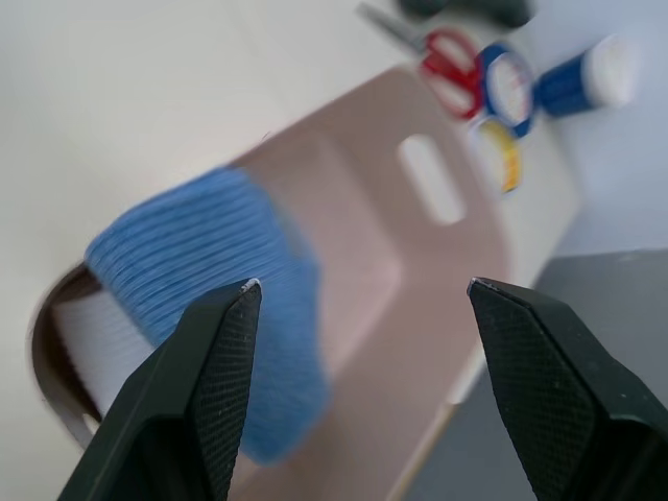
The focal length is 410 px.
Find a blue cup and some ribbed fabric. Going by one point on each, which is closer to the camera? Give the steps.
Blue cup: pixel (597, 78), depth ≈ 45.2 cm
Ribbed fabric: pixel (210, 234), depth ≈ 13.7 cm
Depths: 13.7 < 45.2
Answer: ribbed fabric
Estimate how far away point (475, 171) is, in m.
0.26
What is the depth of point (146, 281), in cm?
12.4
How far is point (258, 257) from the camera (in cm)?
14.8
